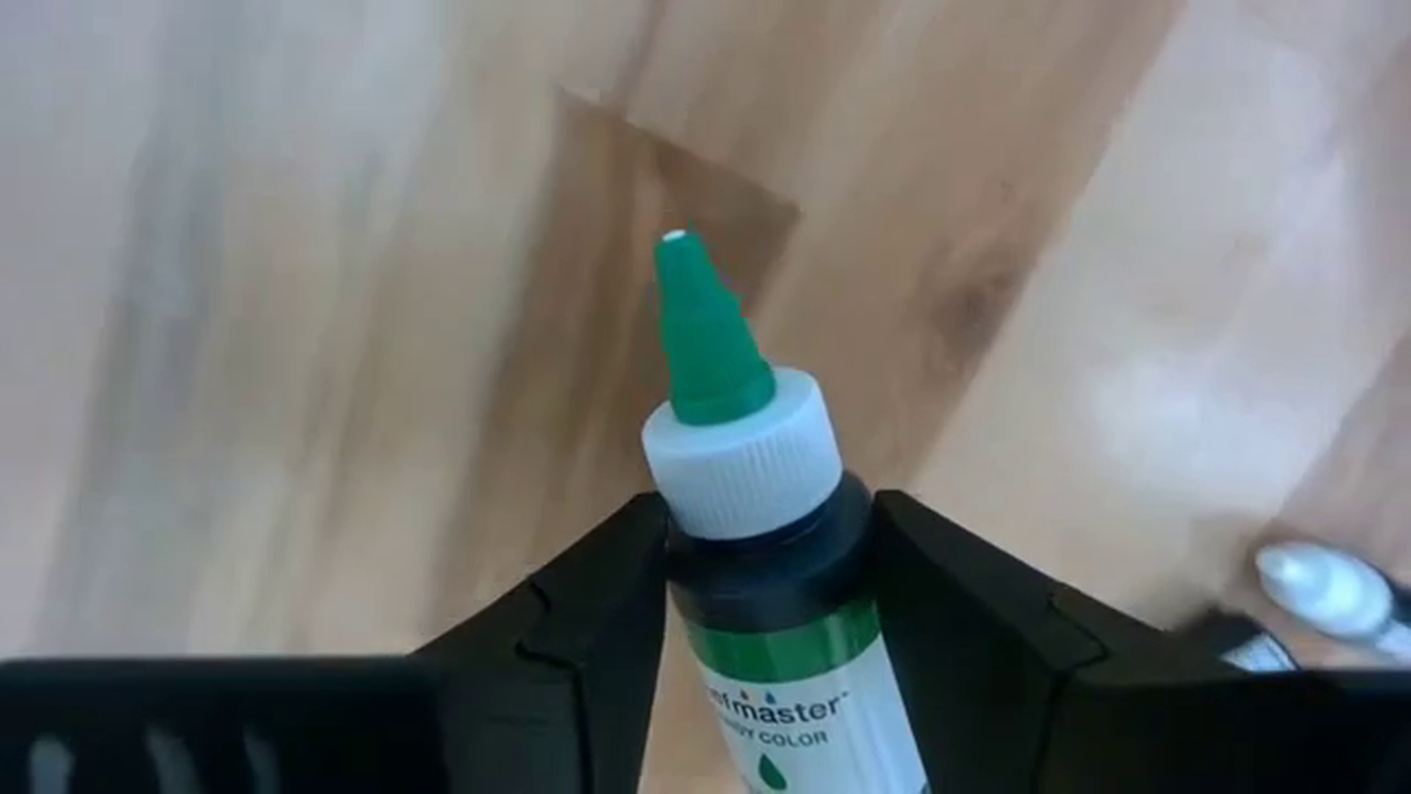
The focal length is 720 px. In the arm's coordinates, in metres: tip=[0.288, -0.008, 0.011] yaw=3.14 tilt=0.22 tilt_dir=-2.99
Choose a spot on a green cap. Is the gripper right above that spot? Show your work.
Green cap: at (722, 376)
Where the gripper would land: (775, 528)
Offset right in the image ≈ -0.009 m
Offset up in the image ≈ 0.026 m
Image right, in the arm's axes = (cos(yaw), sin(yaw)) = (cos(3.14), sin(3.14)) = (-1.000, 0.002)
Image up, in the arm's axes = (-sin(yaw), cos(yaw)) = (-0.002, -1.000)
Move = offset right × image right + offset up × image up = -0.009 × (-1.000, 0.002) + 0.026 × (-0.002, -1.000) = (0.009, -0.026) m
New position = tip + move = (0.288, -0.008) + (0.009, -0.026) = (0.297, -0.034) m
Length of the move = √(0.009² + (-0.026)²) = 0.028 m
Lined up (within 0.02 m)? 0.028 ≥ 0.02, so no
